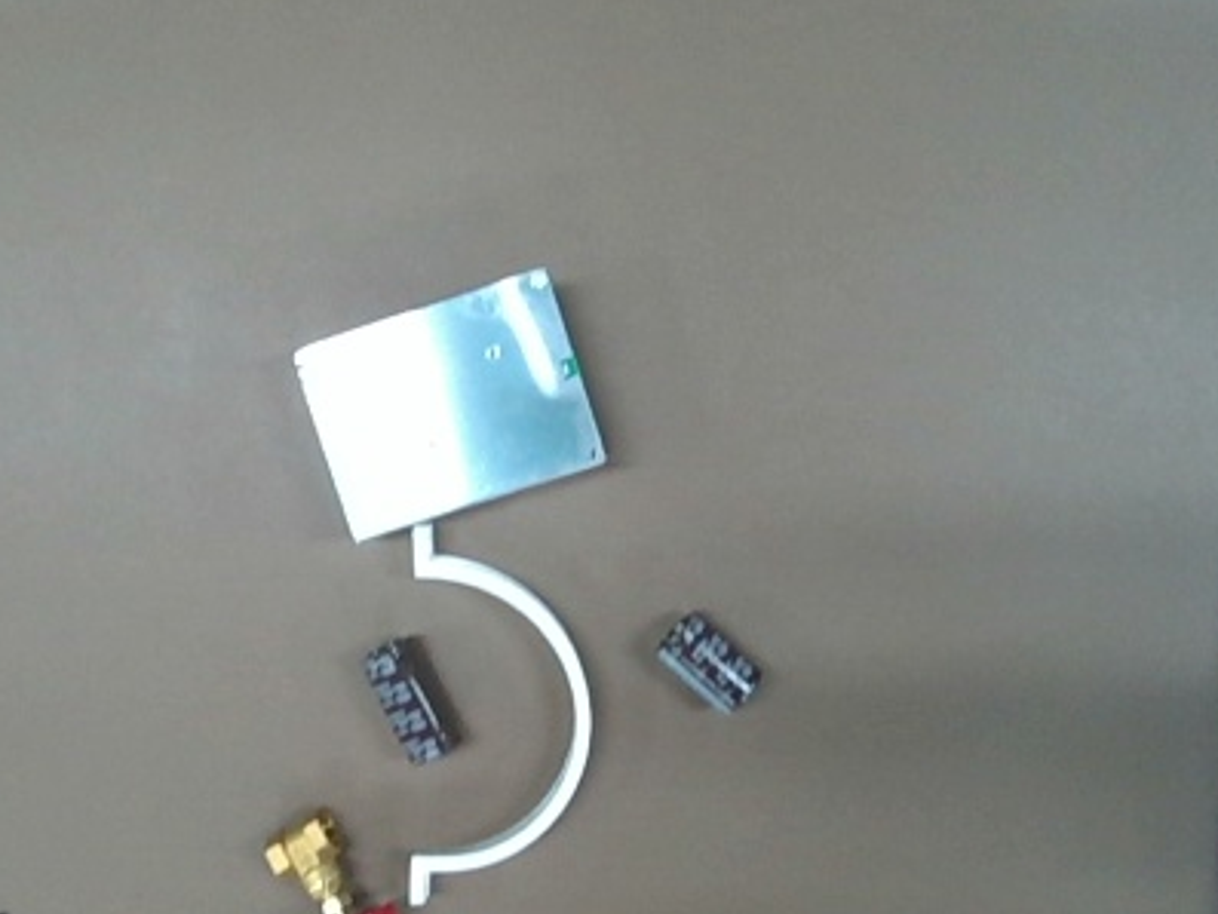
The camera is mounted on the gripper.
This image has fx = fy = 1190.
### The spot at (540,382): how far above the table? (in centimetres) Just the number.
3.9

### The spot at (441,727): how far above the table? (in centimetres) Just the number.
2.6

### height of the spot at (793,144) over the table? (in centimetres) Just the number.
0.0

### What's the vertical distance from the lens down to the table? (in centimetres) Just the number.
62.1

